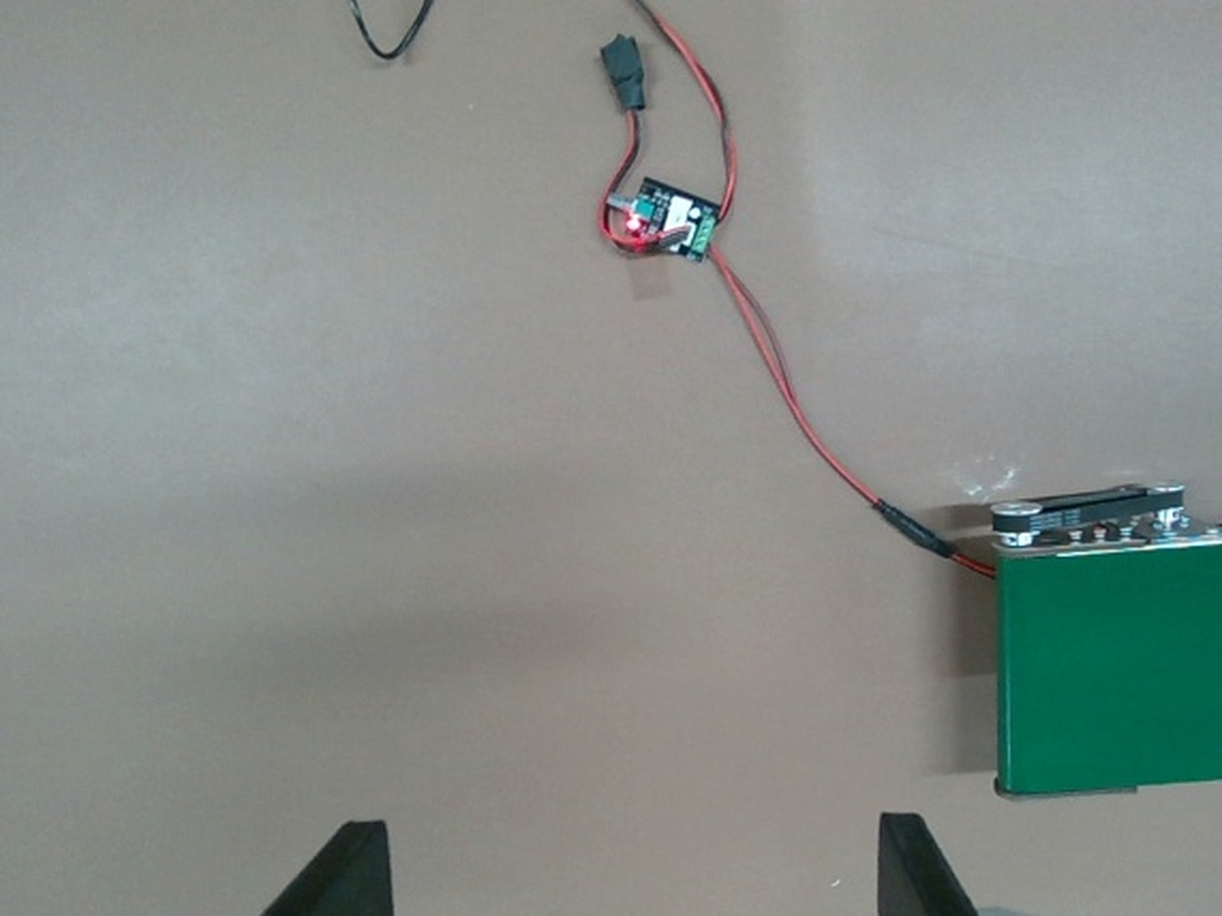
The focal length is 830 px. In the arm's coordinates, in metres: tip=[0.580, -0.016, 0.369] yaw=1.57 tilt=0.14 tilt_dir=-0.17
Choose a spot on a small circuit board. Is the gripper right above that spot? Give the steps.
Small circuit board: pixel (668, 212)
Going straight down, the gripper lands at: (689, 490)
Error right in the picture: about -0.008 m
Error up in the picture: about 0.169 m
Picture right, in the arm's axes = (cos(yaw), sin(yaw)) = (cos(1.57), sin(1.57)) = (0.001, 1.000)
Picture up, in the arm's axes = (-sin(yaw), cos(yaw)) = (-1.000, 0.001)
Move = error right * picture right + error up * picture up = -0.008 * (0.001, 1.000) + 0.169 * (-1.000, 0.001) = (-0.169, -0.008) m
Target = tip + move = (0.580, -0.016) + (-0.169, -0.008) = (0.411, -0.024) m
Distance to move = sqrt((-0.169)^2 + (-0.008)^2) = 0.169 m
Lined up (within 0.02 m)? 0.169 >= 0.02, so no
